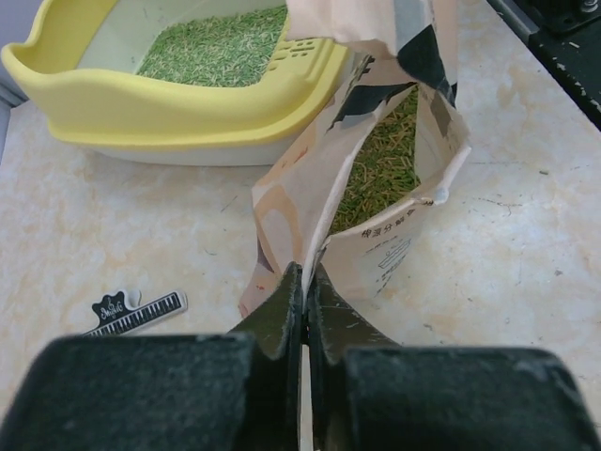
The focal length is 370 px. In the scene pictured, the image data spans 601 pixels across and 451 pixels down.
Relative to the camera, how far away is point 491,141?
1.059ft

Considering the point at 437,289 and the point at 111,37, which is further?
the point at 111,37

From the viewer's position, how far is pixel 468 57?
366mm

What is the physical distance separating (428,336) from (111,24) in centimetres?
54.0

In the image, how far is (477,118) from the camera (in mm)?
336

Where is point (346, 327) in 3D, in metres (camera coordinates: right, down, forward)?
(0.010, 0.024, 0.086)

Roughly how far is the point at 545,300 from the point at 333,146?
0.725 ft

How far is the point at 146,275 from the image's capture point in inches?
15.31

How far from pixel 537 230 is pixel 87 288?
0.448m

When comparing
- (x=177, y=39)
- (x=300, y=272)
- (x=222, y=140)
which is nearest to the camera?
(x=300, y=272)

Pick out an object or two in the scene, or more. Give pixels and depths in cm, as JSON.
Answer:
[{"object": "pouch", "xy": [376, 254], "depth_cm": 15.7}, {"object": "litter box", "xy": [188, 103], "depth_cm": 30.4}]

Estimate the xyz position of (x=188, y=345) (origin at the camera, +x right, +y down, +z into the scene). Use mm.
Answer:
(-11, 11, 34)

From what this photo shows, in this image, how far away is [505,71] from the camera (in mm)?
346

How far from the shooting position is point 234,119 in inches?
11.93

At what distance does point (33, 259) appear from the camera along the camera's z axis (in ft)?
1.503

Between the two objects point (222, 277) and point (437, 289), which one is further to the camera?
point (222, 277)

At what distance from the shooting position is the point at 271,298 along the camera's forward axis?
10.7 cm

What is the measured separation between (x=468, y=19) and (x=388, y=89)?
0.332 meters
